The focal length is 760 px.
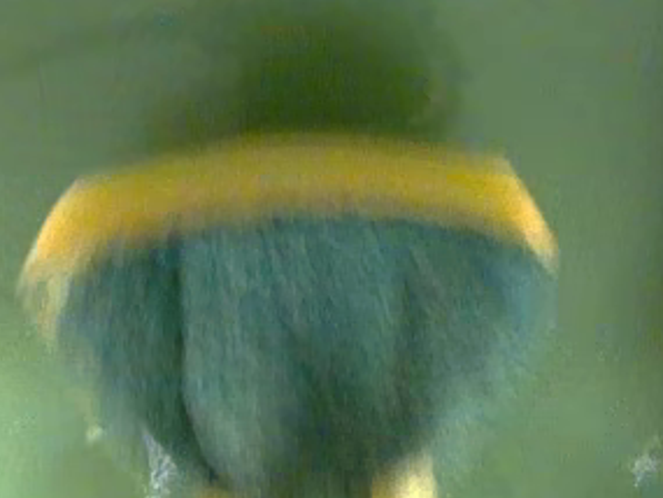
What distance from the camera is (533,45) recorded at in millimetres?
104

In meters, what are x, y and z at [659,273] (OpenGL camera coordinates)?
(0.049, -0.004, -0.112)

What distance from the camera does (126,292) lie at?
9.5 cm

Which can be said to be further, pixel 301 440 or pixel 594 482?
pixel 594 482

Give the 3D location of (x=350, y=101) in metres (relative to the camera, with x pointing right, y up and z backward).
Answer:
(0.003, 0.020, -0.106)

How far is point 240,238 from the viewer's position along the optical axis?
0.306 ft

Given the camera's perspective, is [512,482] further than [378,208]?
Yes

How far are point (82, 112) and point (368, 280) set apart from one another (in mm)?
47

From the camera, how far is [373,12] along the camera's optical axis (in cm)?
10.3

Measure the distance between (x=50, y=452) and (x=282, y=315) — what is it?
0.052 metres

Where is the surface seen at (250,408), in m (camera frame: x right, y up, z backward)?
(-0.010, -0.020, -0.095)

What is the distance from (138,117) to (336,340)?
0.042 m

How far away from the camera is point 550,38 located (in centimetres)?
10.4

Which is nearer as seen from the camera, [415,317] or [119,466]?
[415,317]

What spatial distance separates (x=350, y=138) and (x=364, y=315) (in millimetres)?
27

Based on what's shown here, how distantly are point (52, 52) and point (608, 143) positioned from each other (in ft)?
0.256

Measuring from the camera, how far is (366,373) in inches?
3.76

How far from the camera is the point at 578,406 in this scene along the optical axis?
0.386ft

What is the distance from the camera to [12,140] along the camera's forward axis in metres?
0.107

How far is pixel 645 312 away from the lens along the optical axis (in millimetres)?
114
